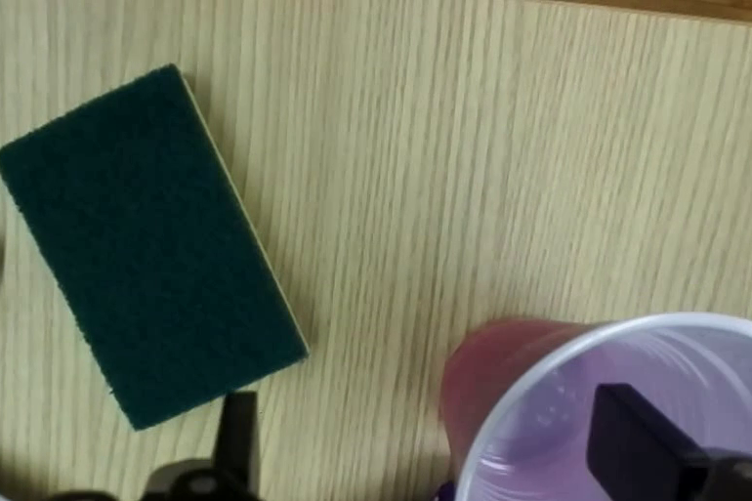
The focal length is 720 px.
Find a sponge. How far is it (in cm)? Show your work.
Pixel: (116, 178)
Edges: (64, 292), (242, 208)
Size in the image = sqrt((242 - 64)^2 + (292 - 208)^2) = 197 px
Physical size ≈ 6.9 cm
Depth = focal length * physical size / size in the image = 720 * 6.9 / 197 = 25.2 cm
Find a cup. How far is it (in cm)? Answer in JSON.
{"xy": [516, 490], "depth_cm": 26.2}
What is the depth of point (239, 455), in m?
0.131
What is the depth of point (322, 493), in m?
0.280
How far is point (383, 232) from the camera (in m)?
0.264
